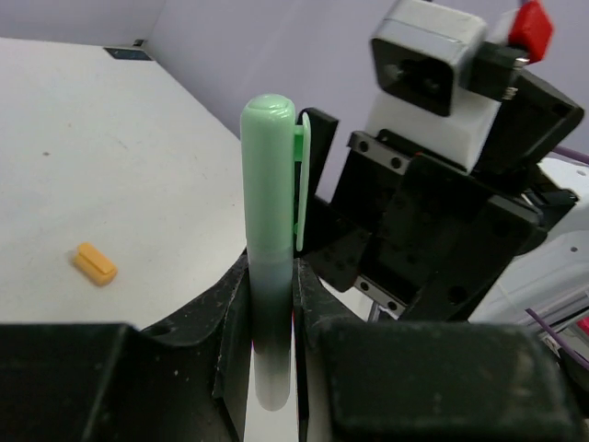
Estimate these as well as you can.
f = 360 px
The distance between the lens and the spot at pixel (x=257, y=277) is 11.3 cm.
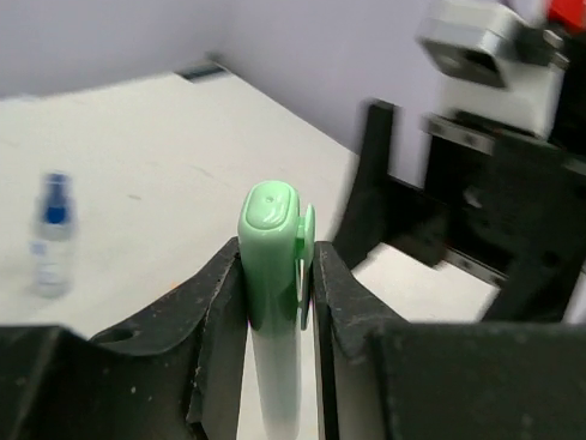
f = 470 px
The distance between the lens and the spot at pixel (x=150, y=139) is 65.1 cm.
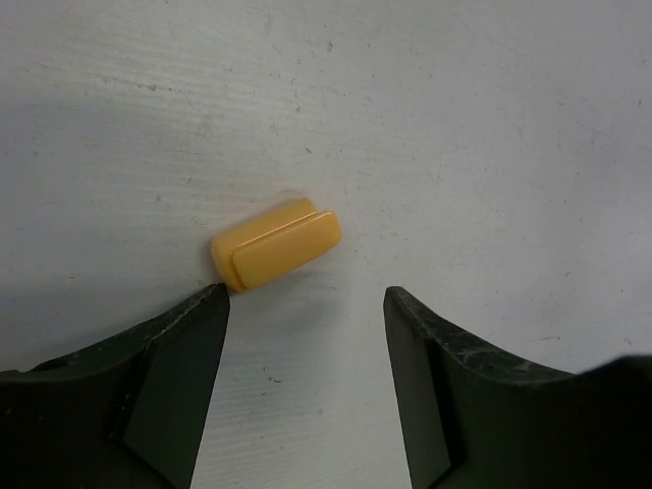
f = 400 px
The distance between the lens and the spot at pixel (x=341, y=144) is 15.9 cm.
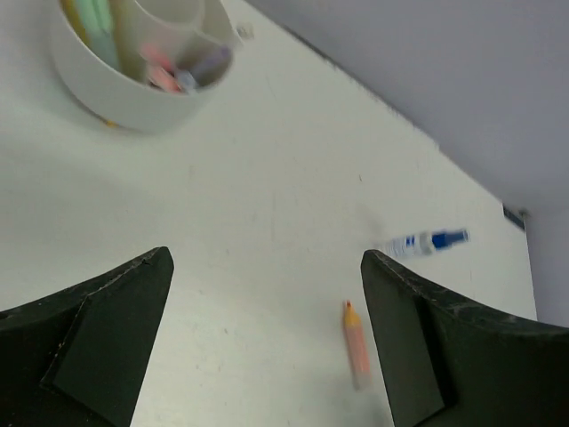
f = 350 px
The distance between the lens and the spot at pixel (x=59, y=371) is 7.6 cm.
